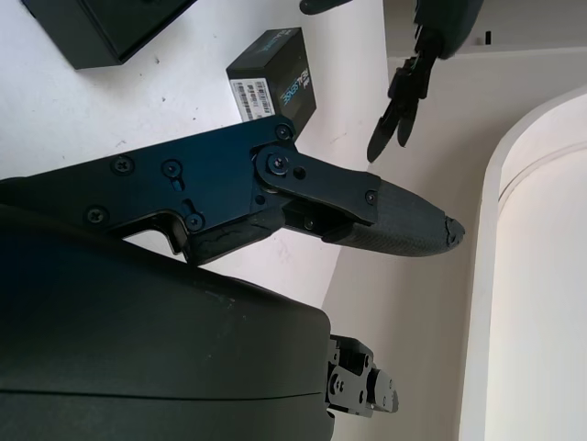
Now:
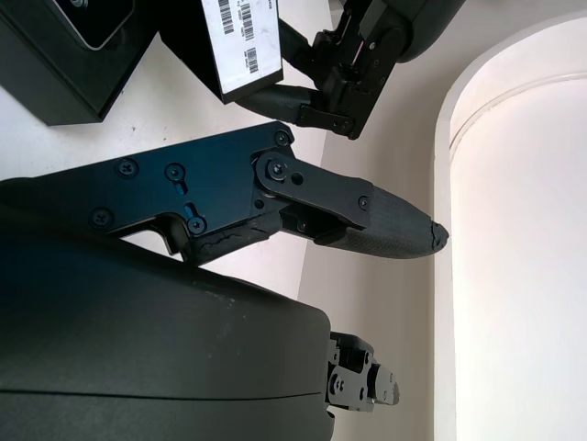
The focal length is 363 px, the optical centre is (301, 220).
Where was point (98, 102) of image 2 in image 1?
[121, 45]
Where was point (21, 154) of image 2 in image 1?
[43, 88]
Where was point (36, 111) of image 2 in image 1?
[64, 48]
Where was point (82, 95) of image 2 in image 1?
[105, 33]
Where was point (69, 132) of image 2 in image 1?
[96, 83]
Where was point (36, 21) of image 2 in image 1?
out of view
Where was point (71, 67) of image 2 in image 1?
[100, 4]
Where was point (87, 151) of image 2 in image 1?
[112, 107]
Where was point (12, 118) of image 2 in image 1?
[41, 51]
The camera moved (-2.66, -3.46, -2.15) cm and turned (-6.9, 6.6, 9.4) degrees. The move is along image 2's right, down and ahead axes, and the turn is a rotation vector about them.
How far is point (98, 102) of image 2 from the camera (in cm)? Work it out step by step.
Same point in image 1: (121, 45)
Lens distortion: small
With the camera's turn undone = (121, 45) rotated by (6.9, -6.6, -9.4) degrees = (16, 13)
Parallax in y = 13 - 102 = -89 px
Pixels from centre = 13 - 220 = -207 px
Depth = (focal length * move down - pixels from centre * move ahead) / parallax = (363 * (-3.46) - (-207) * (-2.15)) / (-89) = (-1255.98 - 445.05) / (-89) = -1701.03 / (-89) = 19.1 cm
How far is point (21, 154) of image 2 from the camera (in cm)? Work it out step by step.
Same point in image 1: (43, 88)
Lens distortion: small
With the camera's turn undone = (43, 88) rotated by (6.9, -6.6, -9.4) degrees = (-67, 75)
Parallax in x = -67 - 21 = -88 px
Pixels from centre = -67 - 301 = -368 px
Depth = (focal length * move right - pixels from centre * move ahead) / parallax = (363 * (-2.66) - (-368) * (-2.15)) / (-88) = (-965.58 - 791.2) / (-88) = -1756.78 / (-88) = 20.0 cm
